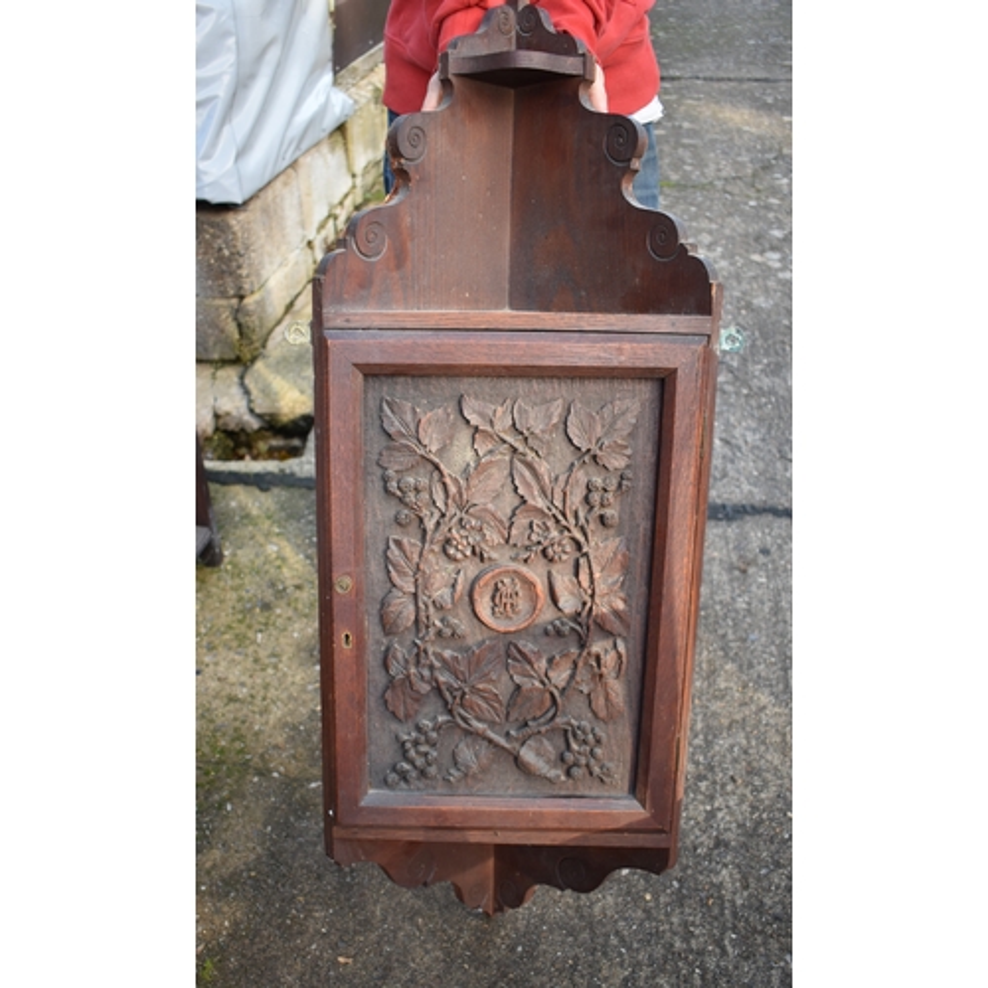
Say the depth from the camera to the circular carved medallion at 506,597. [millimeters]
1891
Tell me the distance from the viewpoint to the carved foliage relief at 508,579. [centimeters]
188.5
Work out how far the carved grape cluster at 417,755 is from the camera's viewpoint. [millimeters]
1917
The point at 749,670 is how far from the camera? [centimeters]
272.2
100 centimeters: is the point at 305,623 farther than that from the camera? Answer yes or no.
yes
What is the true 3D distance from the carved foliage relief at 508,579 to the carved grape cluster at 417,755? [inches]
9.0
